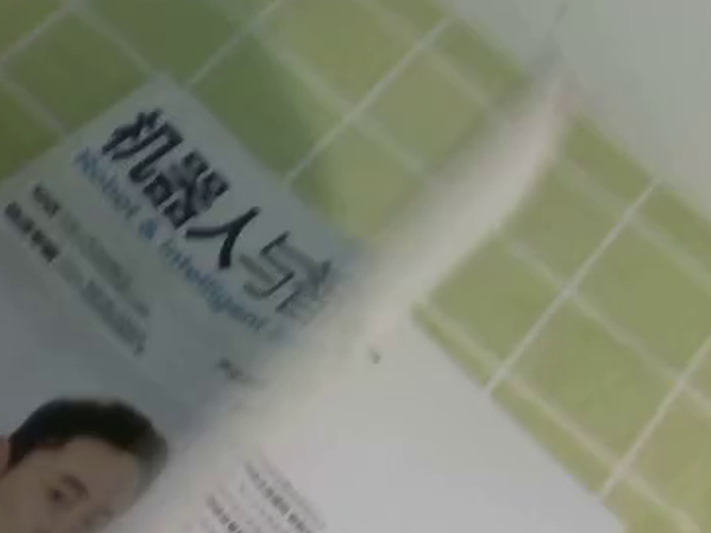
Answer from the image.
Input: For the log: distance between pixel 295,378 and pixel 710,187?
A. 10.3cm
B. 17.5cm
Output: B.
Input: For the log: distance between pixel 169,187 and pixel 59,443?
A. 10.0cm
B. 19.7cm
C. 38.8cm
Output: A.
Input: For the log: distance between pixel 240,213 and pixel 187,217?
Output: 1.9cm
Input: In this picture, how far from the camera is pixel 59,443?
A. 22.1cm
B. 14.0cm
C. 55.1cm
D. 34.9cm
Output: D.
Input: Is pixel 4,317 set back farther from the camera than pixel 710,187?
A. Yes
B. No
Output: B.
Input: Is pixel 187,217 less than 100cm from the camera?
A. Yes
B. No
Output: A.
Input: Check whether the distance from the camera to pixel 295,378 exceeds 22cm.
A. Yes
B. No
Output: A.
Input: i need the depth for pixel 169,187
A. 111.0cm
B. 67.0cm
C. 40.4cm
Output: C.
